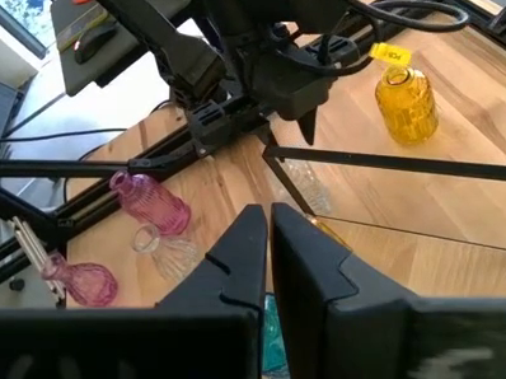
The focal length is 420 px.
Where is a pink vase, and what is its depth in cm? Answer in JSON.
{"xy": [151, 205], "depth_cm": 57.1}
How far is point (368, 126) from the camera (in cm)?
55.8
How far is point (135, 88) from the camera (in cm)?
243.8
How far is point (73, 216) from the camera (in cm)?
74.4
